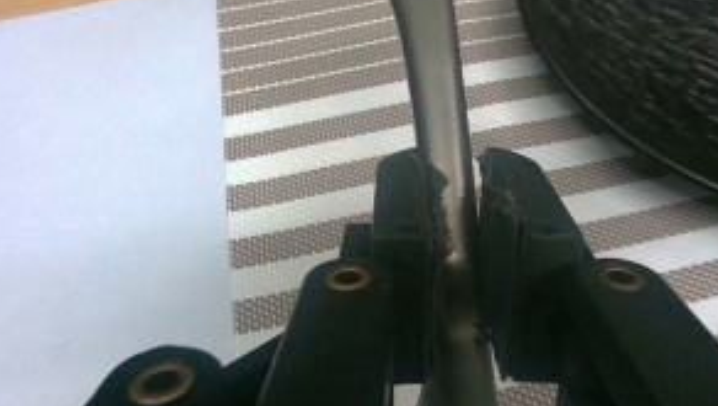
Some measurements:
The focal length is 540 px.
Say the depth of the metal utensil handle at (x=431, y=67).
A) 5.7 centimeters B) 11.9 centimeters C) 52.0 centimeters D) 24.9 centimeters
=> B
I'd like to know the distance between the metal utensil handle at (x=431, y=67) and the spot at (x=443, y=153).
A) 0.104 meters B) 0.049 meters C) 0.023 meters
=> C
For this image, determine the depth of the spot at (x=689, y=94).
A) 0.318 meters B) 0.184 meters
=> B
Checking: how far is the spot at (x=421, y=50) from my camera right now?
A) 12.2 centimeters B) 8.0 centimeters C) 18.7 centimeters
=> A
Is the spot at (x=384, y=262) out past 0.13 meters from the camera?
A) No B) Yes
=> A
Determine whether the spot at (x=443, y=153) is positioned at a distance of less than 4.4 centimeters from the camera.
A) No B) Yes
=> A
